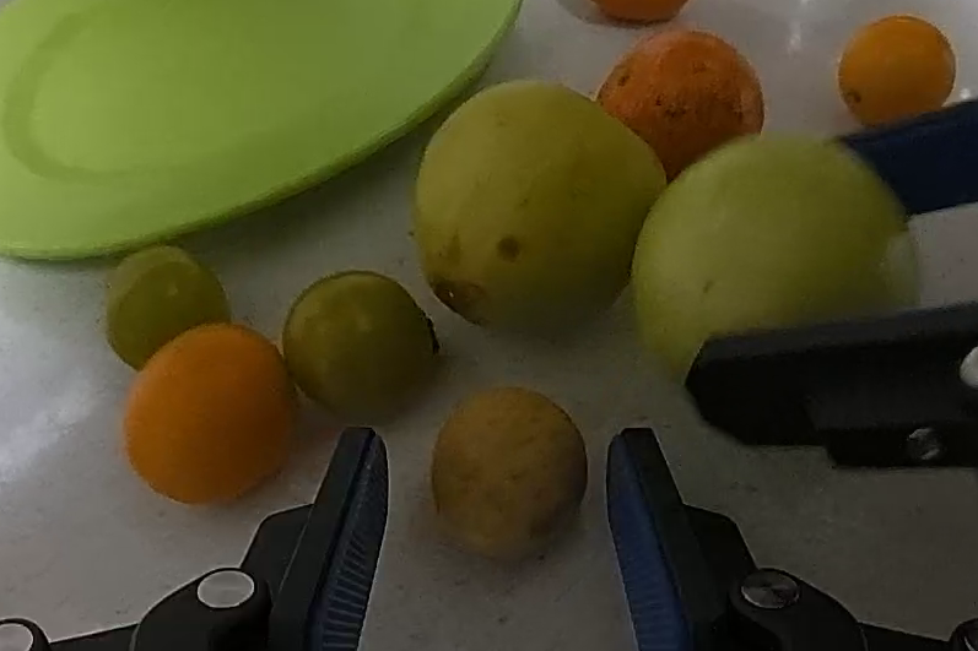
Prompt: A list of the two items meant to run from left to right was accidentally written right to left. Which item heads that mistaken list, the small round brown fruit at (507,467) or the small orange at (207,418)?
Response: the small round brown fruit

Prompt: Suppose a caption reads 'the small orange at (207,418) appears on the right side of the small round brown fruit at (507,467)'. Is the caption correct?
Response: no

